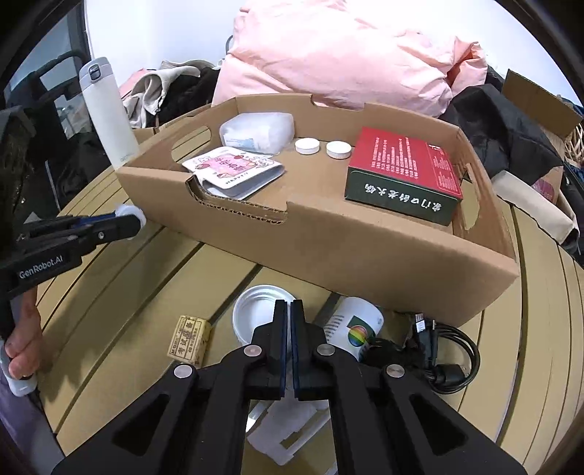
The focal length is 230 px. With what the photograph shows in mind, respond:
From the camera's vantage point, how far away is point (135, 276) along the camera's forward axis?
168 millimetres

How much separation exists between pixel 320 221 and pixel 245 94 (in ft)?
1.028

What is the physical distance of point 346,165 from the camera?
234 mm

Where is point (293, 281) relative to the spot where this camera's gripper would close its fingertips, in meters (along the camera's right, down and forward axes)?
(0.002, -0.013, 0.025)

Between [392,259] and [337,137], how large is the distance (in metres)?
0.218

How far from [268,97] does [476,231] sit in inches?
11.26

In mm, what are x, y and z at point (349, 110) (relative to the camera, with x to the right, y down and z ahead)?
(74, -164, 226)

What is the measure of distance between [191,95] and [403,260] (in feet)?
2.103

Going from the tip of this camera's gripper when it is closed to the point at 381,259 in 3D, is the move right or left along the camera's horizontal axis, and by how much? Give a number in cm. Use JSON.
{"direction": "right", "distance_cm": 4.3}

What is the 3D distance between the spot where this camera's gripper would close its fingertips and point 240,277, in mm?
50

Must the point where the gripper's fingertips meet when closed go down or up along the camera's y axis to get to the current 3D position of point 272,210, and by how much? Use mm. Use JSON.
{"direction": "up", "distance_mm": 55}

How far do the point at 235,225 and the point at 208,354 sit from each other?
0.084 metres

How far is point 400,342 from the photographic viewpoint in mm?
119

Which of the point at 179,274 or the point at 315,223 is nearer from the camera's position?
the point at 315,223

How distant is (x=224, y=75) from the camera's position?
29.3 cm

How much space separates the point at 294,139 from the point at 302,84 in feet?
0.270

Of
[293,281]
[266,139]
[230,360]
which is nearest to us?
[230,360]

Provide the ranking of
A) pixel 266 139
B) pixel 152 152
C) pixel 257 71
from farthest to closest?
pixel 257 71
pixel 266 139
pixel 152 152

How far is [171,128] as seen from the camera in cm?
42.9

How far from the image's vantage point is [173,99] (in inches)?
18.14

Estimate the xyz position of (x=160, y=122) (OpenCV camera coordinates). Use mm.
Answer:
(-365, -357, 488)

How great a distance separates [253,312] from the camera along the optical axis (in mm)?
127

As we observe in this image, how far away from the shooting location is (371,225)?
0.089 m

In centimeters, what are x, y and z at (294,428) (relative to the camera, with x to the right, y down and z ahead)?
(0.3, 9.2, 8.7)

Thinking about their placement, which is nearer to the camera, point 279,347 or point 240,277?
point 279,347

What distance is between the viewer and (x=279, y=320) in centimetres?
9.5

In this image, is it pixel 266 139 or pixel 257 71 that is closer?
pixel 266 139
